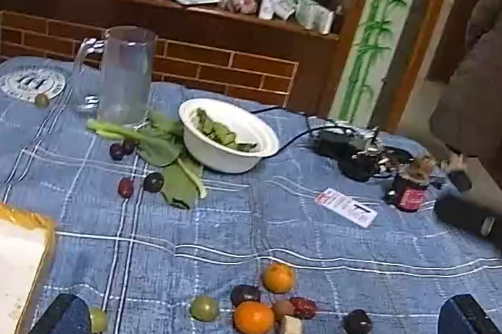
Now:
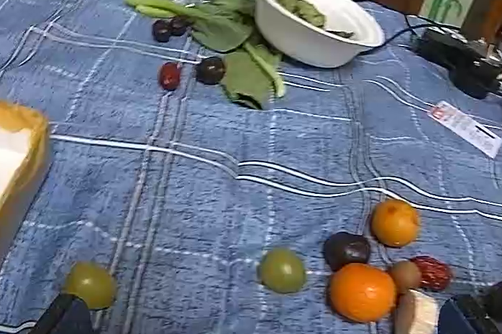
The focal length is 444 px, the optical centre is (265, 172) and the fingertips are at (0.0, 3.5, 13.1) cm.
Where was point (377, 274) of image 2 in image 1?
[263, 308]
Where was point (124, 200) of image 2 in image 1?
[105, 271]
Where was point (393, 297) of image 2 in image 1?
[273, 321]
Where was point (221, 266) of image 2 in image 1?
[168, 307]
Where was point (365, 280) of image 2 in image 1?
[254, 311]
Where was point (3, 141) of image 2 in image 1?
[24, 236]
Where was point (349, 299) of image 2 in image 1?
[244, 322]
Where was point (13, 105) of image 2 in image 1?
[28, 212]
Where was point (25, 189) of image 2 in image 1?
[45, 266]
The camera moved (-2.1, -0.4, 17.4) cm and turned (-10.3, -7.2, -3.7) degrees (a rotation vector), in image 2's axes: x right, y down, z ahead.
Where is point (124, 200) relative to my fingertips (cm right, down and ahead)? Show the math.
Match in image 1: (105, 271)
Lens distortion: too large to triangulate
Depth ≈ 26.3 cm
Right of the camera ≈ -8.7 cm
Down from the camera ≈ 1.7 cm
Offset = (right, down, depth) − fingertips = (-8.7, 1.7, 26.3) − (0.0, 3.5, 13.1) = (-8.7, -1.8, 13.2) cm
Would closing now pinch that exact spot? no
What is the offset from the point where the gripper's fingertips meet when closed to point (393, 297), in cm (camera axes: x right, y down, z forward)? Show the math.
Match in image 1: (273, 321)
Lens distortion: too large to triangulate
Depth ≈ 23.2 cm
Right of the camera ≈ 7.1 cm
Down from the camera ≈ 6.9 cm
Offset = (right, down, depth) − fingertips = (7.1, 6.9, 23.2) − (0.0, 3.5, 13.1) = (7.1, 3.4, 10.1) cm
Would closing now pinch that exact spot? no
